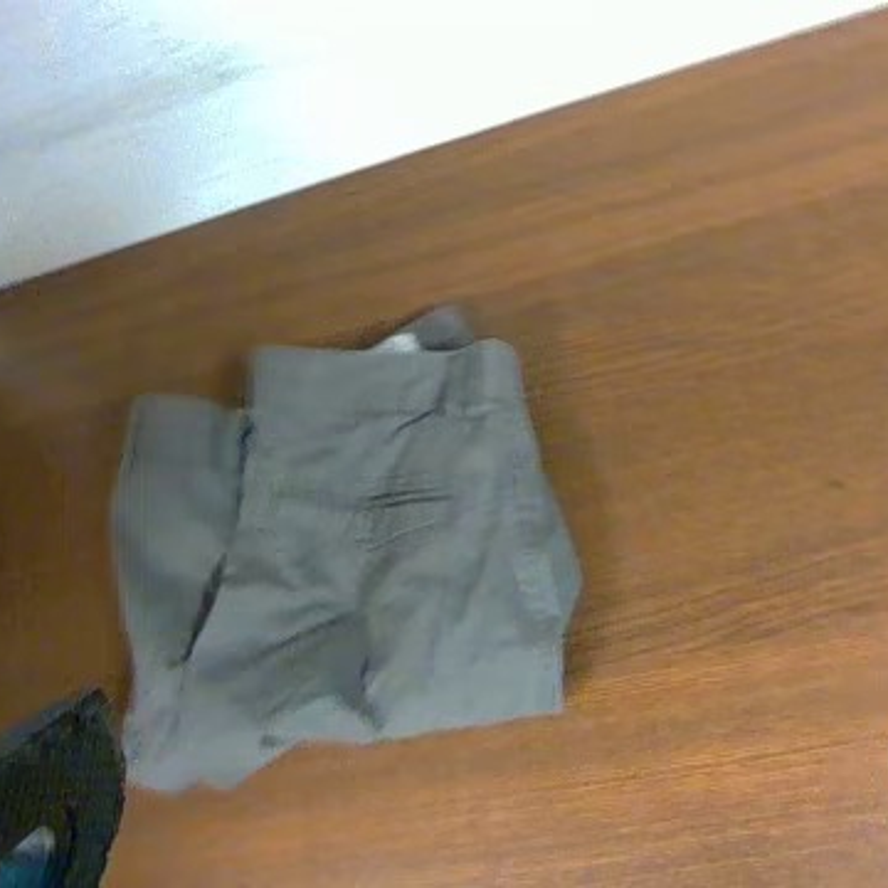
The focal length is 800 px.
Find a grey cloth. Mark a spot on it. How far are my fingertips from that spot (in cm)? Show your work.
Where the fingertips would meet: at (507, 729), depth ≈ 9.5 cm
Grey cloth: at (346, 558), depth ≈ 49.1 cm
Forward = object depth - fingertip depth = 49.1 - 9.5 = 39.6 cm
Right of the fingertips ≈ -10.3 cm
Down from the fingertips ≈ 3.5 cm
Distance = sqrt(forward^2 + right^2 + down^2) = sqrt(39.6^2 + (-10.3)^2 + 3.5^2) = 41.1 cm
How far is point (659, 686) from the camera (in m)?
0.459
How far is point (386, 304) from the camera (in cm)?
59.9
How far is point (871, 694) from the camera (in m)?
0.430
